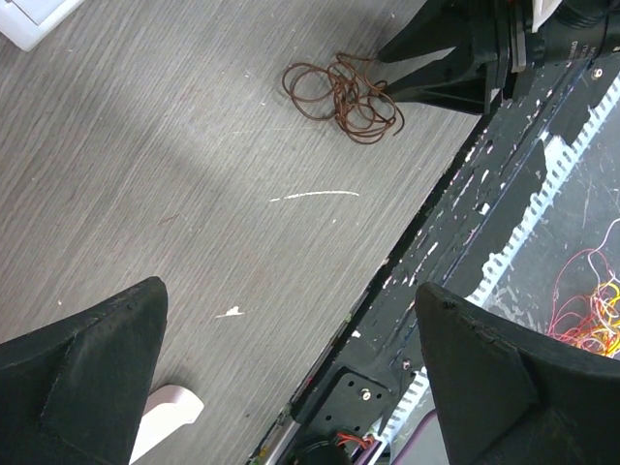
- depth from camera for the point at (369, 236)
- About 0.379m.
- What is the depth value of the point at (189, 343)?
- It's about 0.337m away.
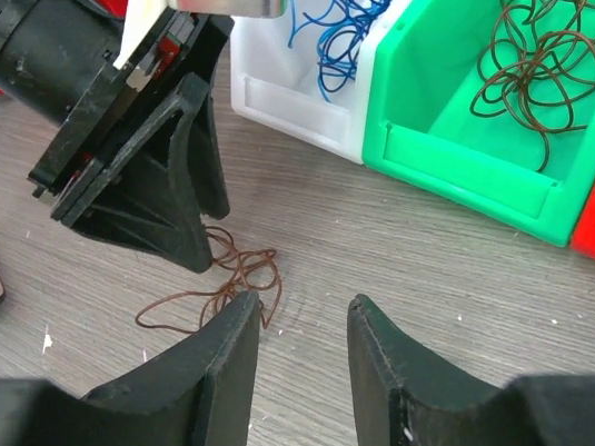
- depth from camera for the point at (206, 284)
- About 0.329m.
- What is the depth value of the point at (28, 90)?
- It's about 0.200m away.
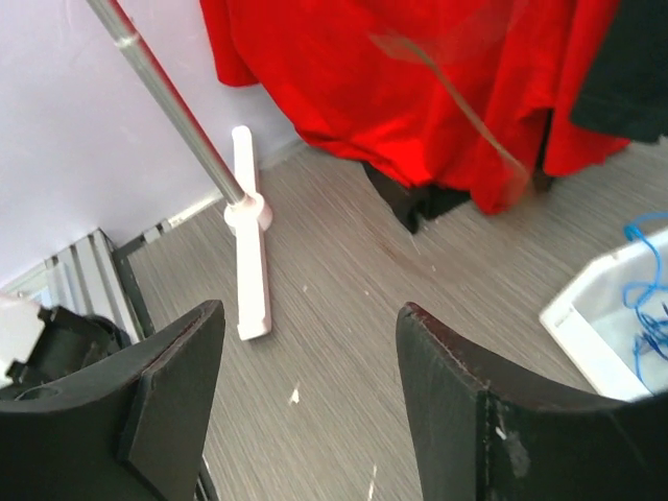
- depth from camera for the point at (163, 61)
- About 0.575m.
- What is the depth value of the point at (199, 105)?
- It's about 0.635m away.
